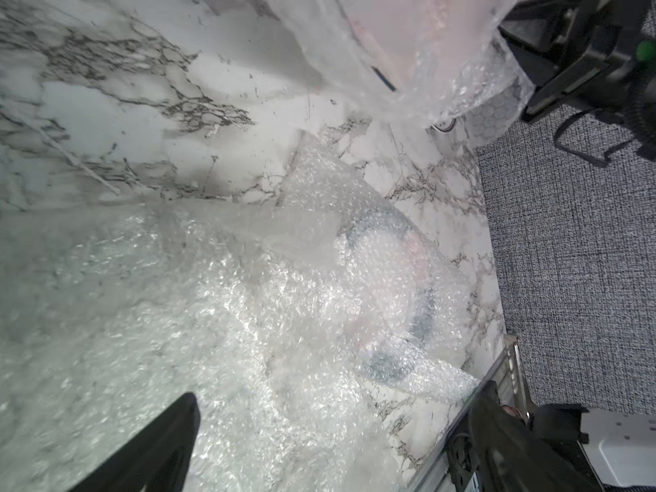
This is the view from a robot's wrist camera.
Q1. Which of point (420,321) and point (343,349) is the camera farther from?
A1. point (420,321)

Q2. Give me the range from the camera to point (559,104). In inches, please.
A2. 8.9

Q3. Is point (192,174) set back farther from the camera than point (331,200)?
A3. Nope

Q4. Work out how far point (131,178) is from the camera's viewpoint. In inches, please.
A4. 6.6

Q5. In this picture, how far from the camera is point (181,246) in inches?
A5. 7.1

